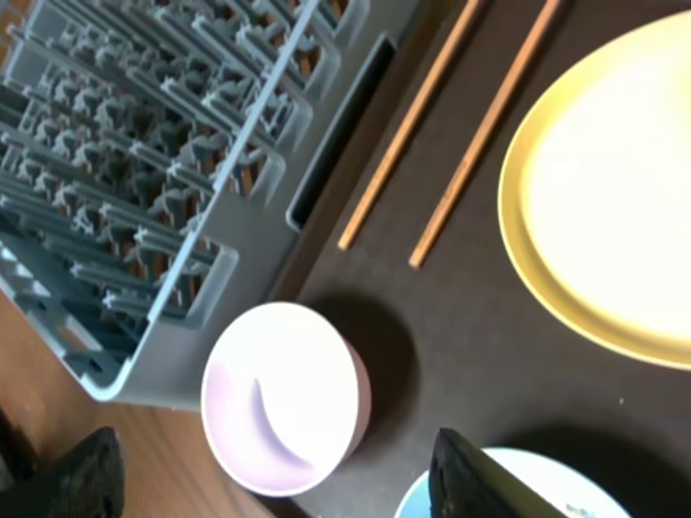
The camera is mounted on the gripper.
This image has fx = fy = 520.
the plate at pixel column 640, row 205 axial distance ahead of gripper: 19.7 centimeters
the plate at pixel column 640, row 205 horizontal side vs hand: right
